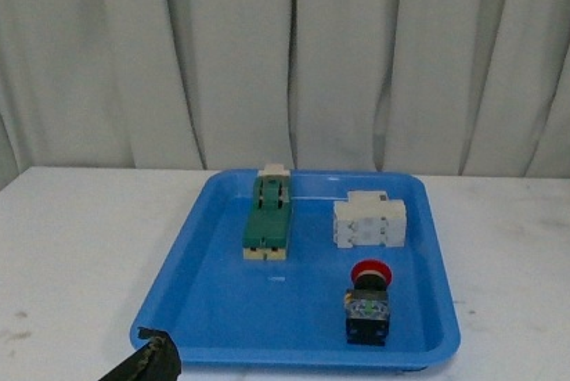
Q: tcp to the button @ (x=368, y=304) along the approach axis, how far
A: 293 mm
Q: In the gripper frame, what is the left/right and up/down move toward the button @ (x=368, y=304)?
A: right 14 mm / down 219 mm
